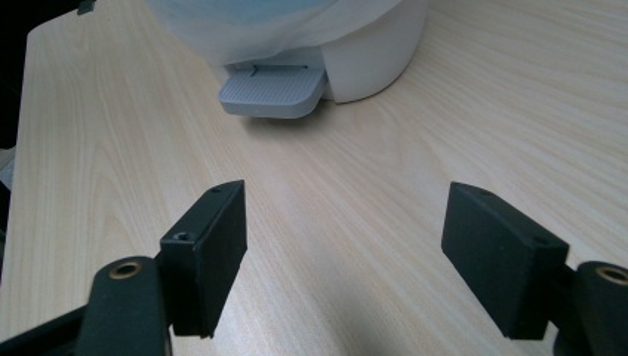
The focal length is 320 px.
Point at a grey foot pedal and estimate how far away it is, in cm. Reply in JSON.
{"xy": [267, 91], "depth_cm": 19.9}
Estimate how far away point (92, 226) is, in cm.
20.3
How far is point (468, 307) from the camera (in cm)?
13.1
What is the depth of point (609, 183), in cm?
15.1
